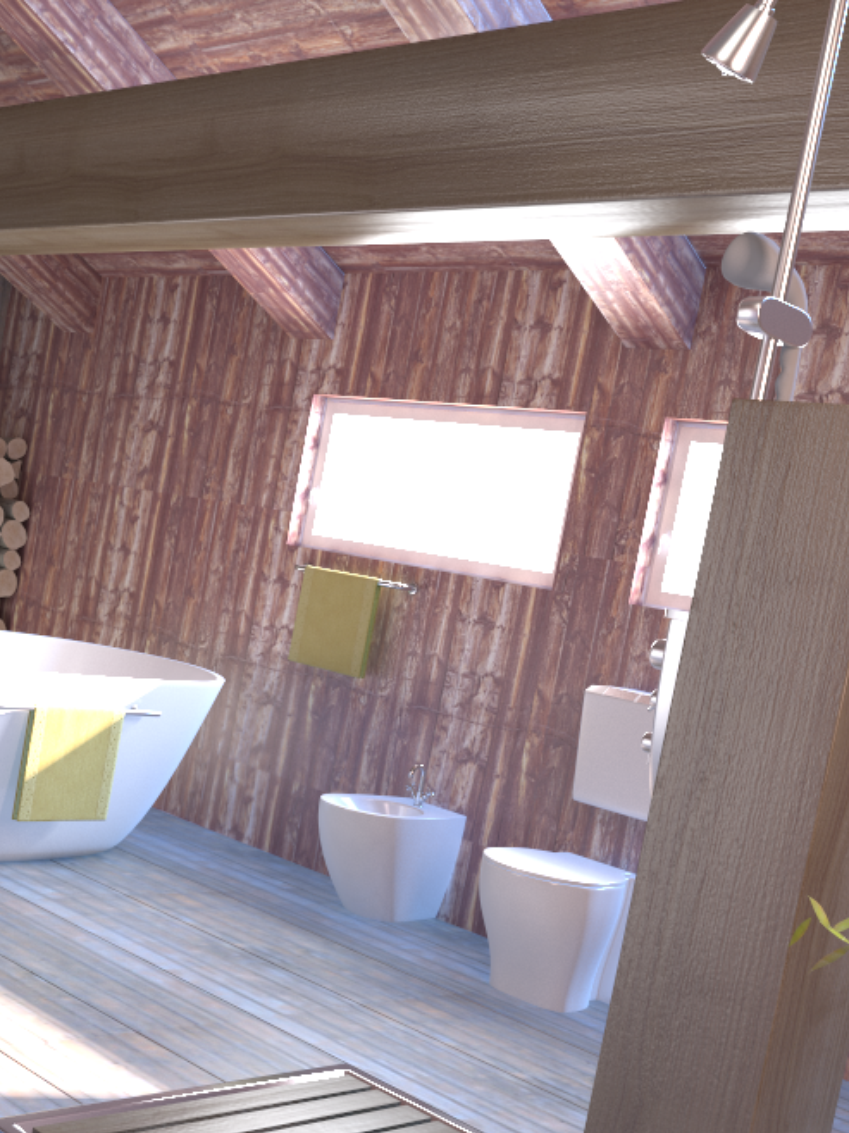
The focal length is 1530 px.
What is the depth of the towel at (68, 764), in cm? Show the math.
Edges: (68, 709), (68, 821)
Physical size ≈ 34.5 cm
Apparent size = 821 − 709 = 112 px
Distance = focal length × physical size / apparent size = 1530 × 34.5 / 112 = 471.3 cm
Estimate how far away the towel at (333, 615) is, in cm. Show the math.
Edges: (343, 571), (326, 669)
Physical size ≈ 36.4 cm
Apparent size = √((343 − 326)² + (669 − 571)²) = 99 px
Distance = focal length × physical size / apparent size = 1530 × 36.4 / 99 = 562.5 cm
